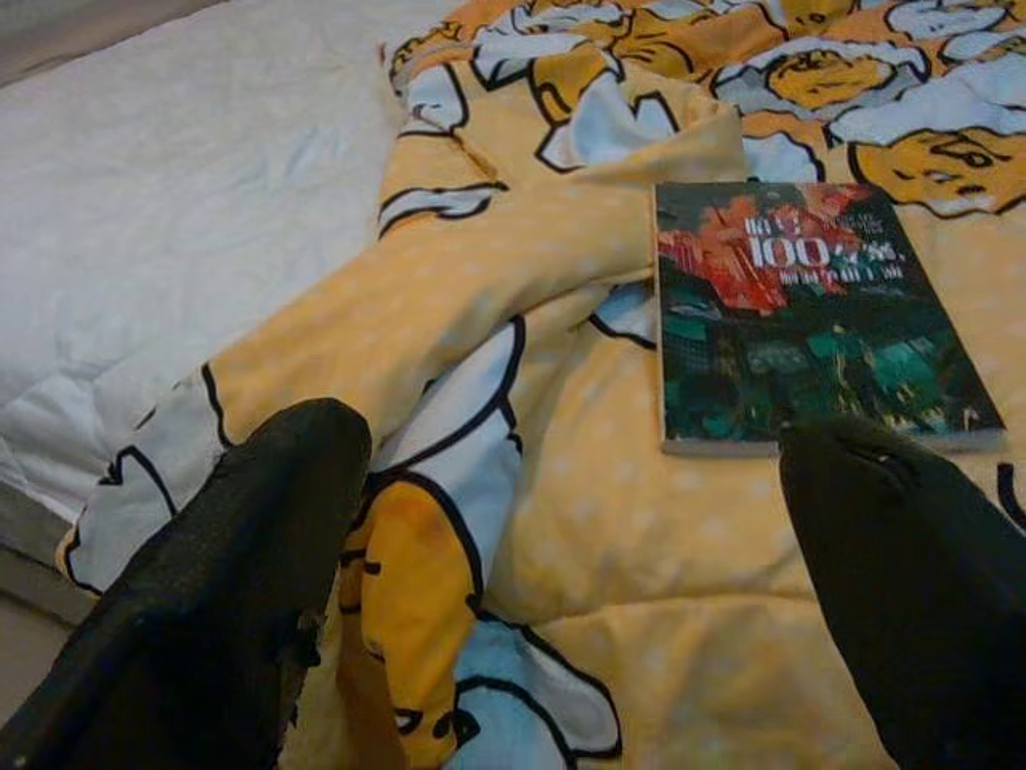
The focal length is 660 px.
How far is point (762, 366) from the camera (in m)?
0.322
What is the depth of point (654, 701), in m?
0.282
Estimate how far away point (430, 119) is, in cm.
49.9
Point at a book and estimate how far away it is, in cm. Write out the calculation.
Location: (803, 312)
Edge pixels: (659, 320), (946, 313)
Apparent size = √((946 - 659)² + (320 - 313)²) = 287 px
Actual size ≈ 14.1 cm
Depth = focal length · actual size / apparent size = 660 · 14.1 / 287 = 32.4 cm
